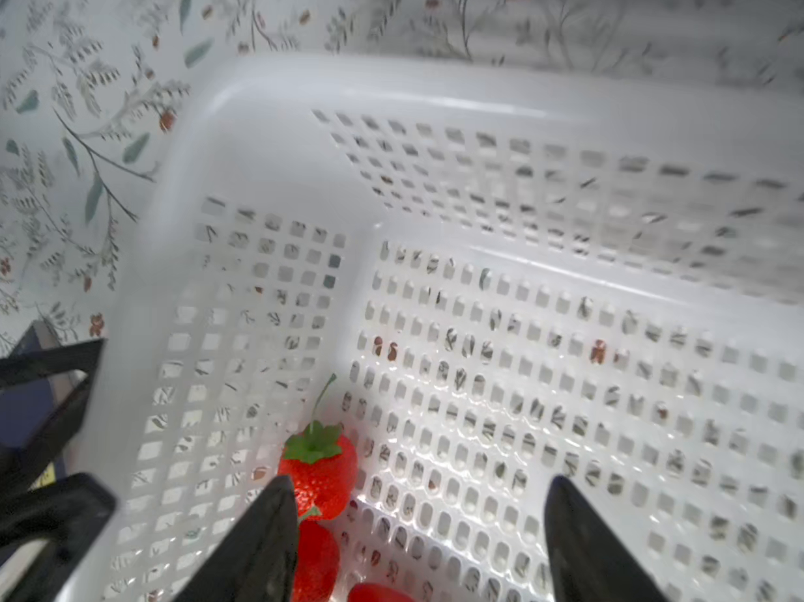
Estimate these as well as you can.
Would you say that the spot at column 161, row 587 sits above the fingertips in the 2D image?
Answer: No.
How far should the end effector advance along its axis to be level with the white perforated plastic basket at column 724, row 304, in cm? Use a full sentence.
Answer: The gripper's remaining advance to be level with the white perforated plastic basket at column 724, row 304 is 9.2 cm.
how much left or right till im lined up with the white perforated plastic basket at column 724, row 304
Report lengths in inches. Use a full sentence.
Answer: The sideways correction needed to align the end effector with the white perforated plastic basket at column 724, row 304 is 4.8 in right.
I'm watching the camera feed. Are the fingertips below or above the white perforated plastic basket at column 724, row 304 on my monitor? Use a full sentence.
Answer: In the photo, the fingertips are below the white perforated plastic basket at column 724, row 304.
